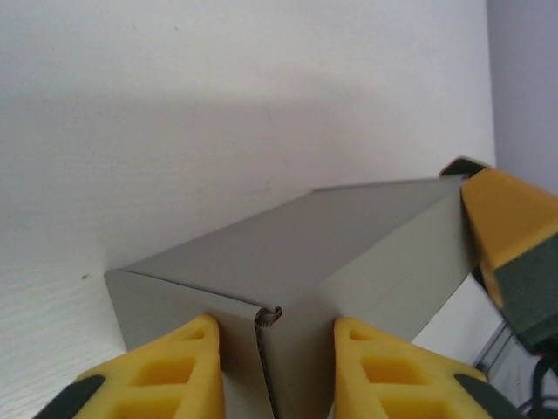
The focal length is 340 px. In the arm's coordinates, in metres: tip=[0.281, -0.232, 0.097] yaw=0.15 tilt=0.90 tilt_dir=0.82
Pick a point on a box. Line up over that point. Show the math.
Box: at (349, 253)
Going straight down, the gripper lands at: (282, 336)
Gap right in the picture ≈ 0.018 m
Gap up in the picture ≈ 0.023 m
Picture right, in the arm's axes = (cos(yaw), sin(yaw)) = (cos(0.15), sin(0.15)) = (0.989, 0.149)
Picture up, in the arm's axes = (-sin(yaw), cos(yaw)) = (-0.149, 0.989)
Move = gap right * picture right + gap up * picture up = 0.018 * (0.989, 0.149) + 0.023 * (-0.149, 0.989) = (0.014, 0.025) m
Target = tip + move = (0.281, -0.232) + (0.014, 0.025) = (0.295, -0.207) m
Distance to move = sqrt(0.014^2 + 0.025^2) = 0.029 m
Lined up to begin with (within 0.02 m)? 0.029 >= 0.02, so no
